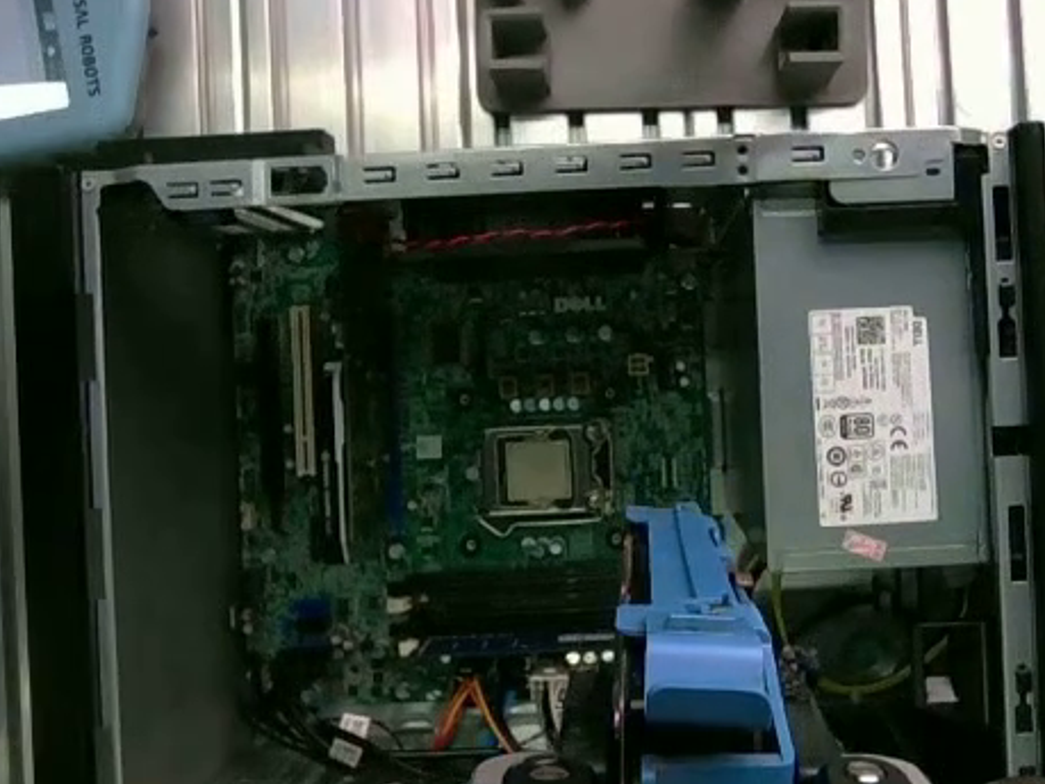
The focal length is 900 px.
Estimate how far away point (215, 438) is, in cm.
43.8
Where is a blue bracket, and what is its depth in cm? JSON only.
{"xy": [709, 657], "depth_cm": 13.2}
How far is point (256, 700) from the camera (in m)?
0.440
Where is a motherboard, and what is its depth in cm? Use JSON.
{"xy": [456, 422], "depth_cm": 46.3}
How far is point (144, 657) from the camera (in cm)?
34.0
